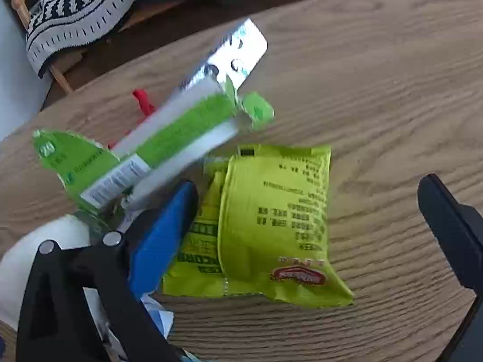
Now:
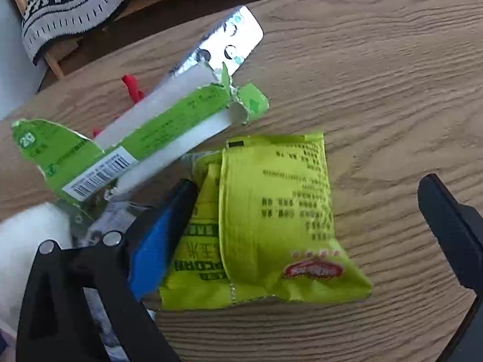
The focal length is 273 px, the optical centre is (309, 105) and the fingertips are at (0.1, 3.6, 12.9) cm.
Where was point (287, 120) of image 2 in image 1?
[293, 128]
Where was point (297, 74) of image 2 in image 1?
[301, 84]
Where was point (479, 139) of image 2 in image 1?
[478, 140]
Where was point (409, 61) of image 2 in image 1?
[408, 67]
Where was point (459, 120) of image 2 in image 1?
[458, 122]
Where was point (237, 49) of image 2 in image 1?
[243, 62]
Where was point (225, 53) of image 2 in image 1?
[232, 67]
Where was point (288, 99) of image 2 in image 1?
[292, 109]
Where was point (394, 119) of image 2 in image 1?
[395, 124]
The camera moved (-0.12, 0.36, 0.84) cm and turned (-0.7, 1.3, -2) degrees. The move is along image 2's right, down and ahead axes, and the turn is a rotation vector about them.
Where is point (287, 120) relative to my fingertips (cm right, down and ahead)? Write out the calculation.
Same point in image 1: (293, 128)
Lens distortion: small
Corrected for the turn = (293, 128) rotated by (0.7, -1.3, 2) degrees = (286, 124)
Shift in y = 124 - 120 = 4 px, too small to triangulate
Depth by eye ~ 16.5 cm
Right of the camera = (x - centre x) * depth / focal length = (287 - 309) * 16.5 / 273 = -1.3 cm
Down from the camera = (y - centre y) * depth / focal length = (120 - 105) * 16.5 / 273 = 0.9 cm
Offset = (right, down, depth) - fingertips = (-1.3, 0.9, 16.5) - (0.1, 3.6, 12.9) = (-1.4, -2.7, 3.6) cm
Between the fingers? no
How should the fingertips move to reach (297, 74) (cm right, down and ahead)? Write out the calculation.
Same point in image 1: (301, 84)
Lens distortion: small
Corrected for the turn = (301, 84) rotated by (0.7, -1.3, 2) degrees = (296, 80)
Shift in y = 80 - 74 = 6 px, too small to triangulate
Depth by eye ~ 19.0 cm
Right of the camera = (x - centre x) * depth / focal length = (297 - 309) * 19.0 / 273 = -0.8 cm
Down from the camera = (y - centre y) * depth / focal length = (74 - 105) * 19.0 / 273 = -2.2 cm
Offset = (right, down, depth) - fingertips = (-0.8, -2.2, 19.0) - (0.1, 3.6, 12.9) = (-0.9, -5.8, 6.1) cm
Between the fingers? no
